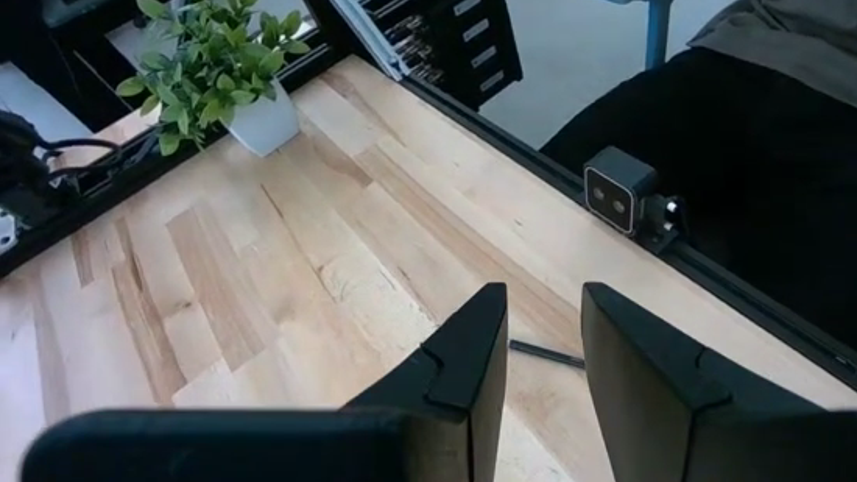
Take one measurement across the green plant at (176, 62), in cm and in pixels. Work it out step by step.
True size ≈ 13.6 cm
Edge pixels: (125, 95), (257, 11)
Apparent size = √((257 − 125)² + (95 − 11)²) = 156 px
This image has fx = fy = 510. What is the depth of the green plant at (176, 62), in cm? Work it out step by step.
Depth = focal length × true size / apparent size = 510 × 13.6 / 156 = 44.5 cm
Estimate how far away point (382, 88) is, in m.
0.55
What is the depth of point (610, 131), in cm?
63.3
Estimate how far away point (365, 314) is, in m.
0.37
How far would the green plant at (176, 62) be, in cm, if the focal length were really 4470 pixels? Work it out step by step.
Depth = focal length × true size / apparent size = 4470 × 13.6 / 156 = 389.7 cm
